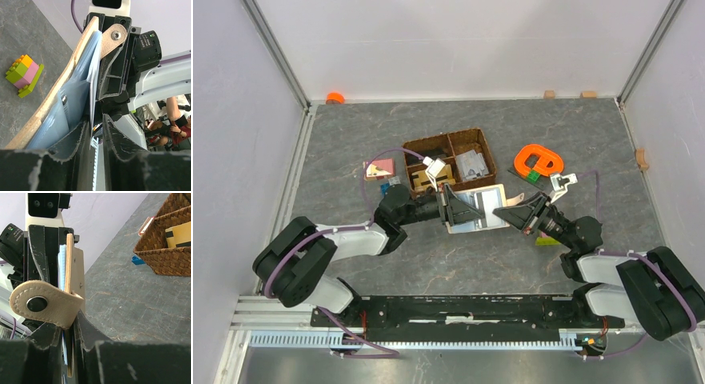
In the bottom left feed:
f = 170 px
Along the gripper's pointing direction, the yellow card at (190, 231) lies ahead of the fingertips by 8.0 inches.
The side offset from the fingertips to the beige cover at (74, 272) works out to 0.2 inches right.
